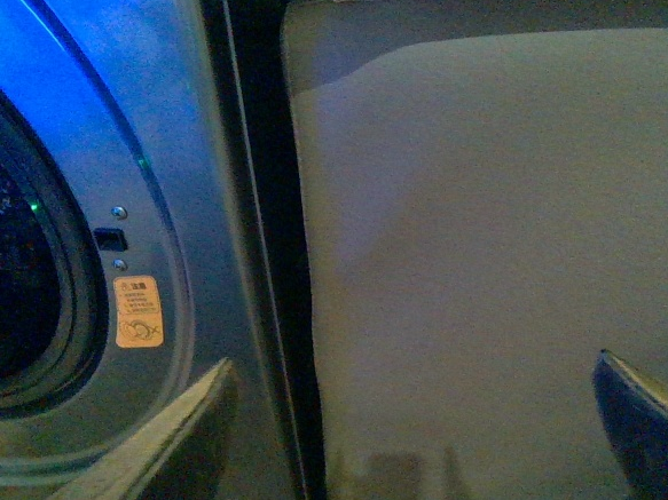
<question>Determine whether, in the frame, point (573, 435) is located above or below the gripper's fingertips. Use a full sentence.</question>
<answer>In the frame, point (573, 435) is below the gripper's fingertips.</answer>
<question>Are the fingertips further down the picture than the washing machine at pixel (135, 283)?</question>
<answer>Yes.</answer>
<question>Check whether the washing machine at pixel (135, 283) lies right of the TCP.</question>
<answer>No.</answer>
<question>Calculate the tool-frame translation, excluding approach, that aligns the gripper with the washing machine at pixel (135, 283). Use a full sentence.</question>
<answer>The alignment correction needed for the washing machine at pixel (135, 283) in gripper coordinates is 6.5 in left and 3.8 in down.</answer>
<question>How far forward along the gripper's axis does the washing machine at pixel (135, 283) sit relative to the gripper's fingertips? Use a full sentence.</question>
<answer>The along-axis distance from the fingertips to the washing machine at pixel (135, 283) works out to 7.2 in.</answer>
